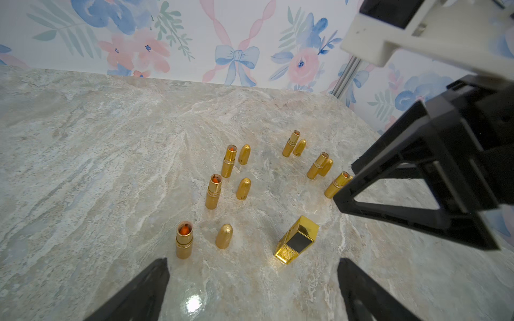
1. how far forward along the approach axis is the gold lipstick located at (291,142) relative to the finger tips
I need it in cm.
Around 30.5 cm forward.
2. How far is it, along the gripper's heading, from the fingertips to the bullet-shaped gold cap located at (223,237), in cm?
I'd say 10.0 cm.
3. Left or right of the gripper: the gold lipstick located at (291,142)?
The answer is right.
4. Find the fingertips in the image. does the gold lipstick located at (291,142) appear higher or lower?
In the image, the gold lipstick located at (291,142) appears higher than the fingertips.
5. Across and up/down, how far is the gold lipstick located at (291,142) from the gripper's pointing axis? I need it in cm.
The in-plane displacement from the gripper axis to the gold lipstick located at (291,142) amounts to 8.3 cm to the right and 5.2 cm down.
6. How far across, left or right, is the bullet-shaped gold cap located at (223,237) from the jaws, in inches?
1.5 in to the left to line up with the bullet-shaped gold cap located at (223,237).
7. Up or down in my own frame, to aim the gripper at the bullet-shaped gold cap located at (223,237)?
In the end effector's frame, the vertical direction toward the bullet-shaped gold cap located at (223,237) is down.
